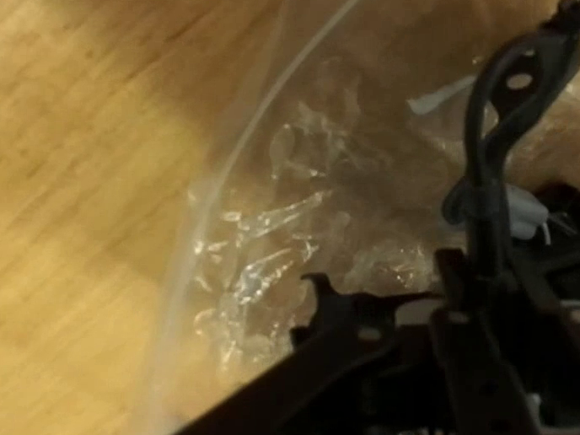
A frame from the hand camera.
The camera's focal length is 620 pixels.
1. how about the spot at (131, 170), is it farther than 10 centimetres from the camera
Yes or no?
Yes.
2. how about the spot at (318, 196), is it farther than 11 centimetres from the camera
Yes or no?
Yes.
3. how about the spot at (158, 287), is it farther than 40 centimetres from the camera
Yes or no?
No.
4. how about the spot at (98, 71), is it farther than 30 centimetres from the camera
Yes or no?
No.
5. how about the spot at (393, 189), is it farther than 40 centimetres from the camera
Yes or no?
No.
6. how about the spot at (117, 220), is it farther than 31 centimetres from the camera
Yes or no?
No.
